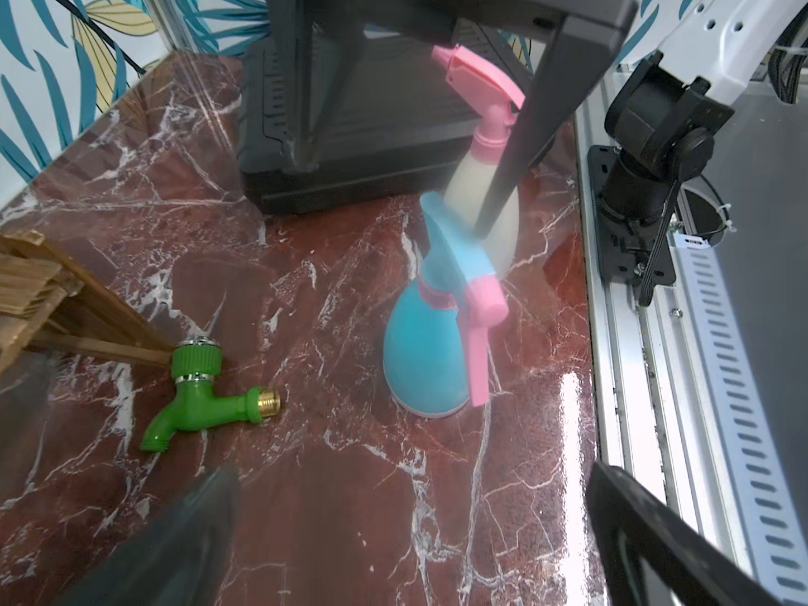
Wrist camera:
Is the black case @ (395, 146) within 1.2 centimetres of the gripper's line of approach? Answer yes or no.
no
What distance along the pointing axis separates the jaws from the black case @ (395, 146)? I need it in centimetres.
about 36.1 centimetres
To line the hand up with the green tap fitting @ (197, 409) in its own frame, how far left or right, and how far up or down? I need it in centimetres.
left by 17.5 centimetres, down by 14.6 centimetres
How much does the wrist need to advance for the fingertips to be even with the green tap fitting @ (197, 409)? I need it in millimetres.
about 163 millimetres
